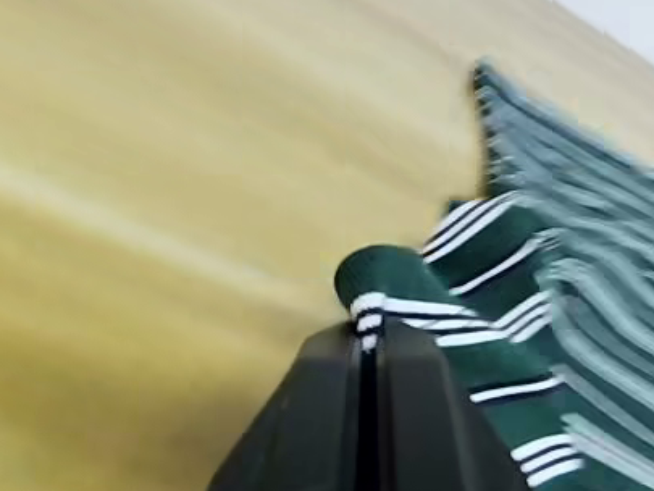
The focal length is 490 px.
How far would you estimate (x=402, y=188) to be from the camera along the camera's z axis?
204 mm

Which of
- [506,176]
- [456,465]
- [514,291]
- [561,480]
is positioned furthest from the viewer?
[506,176]

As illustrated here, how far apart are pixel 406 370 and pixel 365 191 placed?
0.128 meters

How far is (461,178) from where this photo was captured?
0.758ft

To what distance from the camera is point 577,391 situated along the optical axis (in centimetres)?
14.5

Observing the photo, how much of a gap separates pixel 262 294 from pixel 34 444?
6.1 cm

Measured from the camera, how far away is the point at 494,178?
241 millimetres

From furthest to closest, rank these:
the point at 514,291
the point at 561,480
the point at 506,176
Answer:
the point at 506,176 → the point at 514,291 → the point at 561,480

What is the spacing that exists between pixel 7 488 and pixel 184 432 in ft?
0.101

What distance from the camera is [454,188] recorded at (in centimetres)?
22.2

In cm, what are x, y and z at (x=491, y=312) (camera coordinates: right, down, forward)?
(5.3, 2.2, 15.3)

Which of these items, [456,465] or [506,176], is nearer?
[456,465]

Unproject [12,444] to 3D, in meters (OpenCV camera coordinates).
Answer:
(-0.056, 0.036, 0.088)

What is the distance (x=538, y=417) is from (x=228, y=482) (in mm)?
102

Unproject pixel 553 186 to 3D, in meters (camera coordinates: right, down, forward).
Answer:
(0.113, -0.029, 0.241)

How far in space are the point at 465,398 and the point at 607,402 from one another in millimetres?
111

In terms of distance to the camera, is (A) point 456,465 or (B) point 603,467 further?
(B) point 603,467

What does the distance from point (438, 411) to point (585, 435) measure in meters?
0.100

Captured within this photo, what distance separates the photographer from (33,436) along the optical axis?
0.295 ft

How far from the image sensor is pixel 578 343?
16.0cm

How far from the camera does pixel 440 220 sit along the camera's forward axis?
196 mm

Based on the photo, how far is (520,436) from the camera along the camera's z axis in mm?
125
